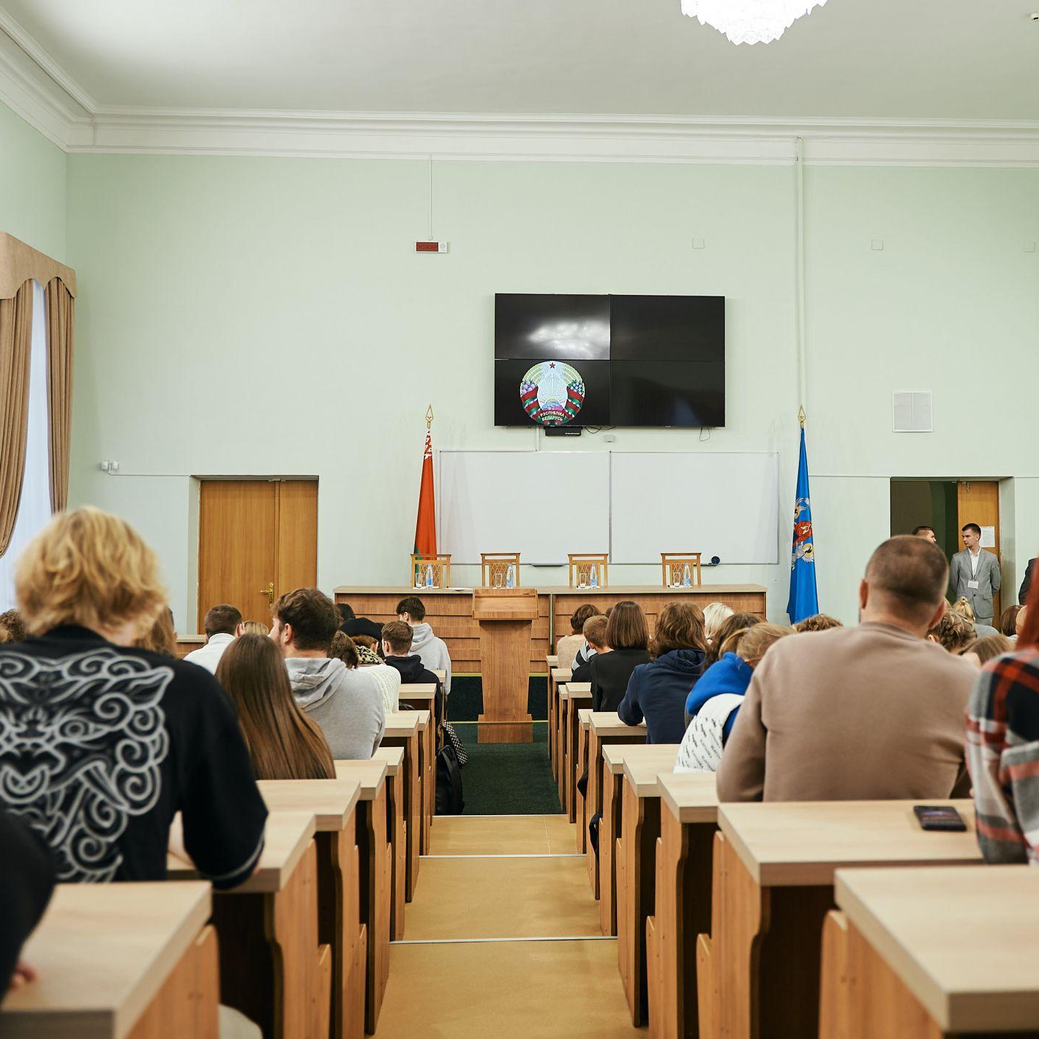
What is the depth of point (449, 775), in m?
6.16
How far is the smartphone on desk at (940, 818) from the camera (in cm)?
215.2
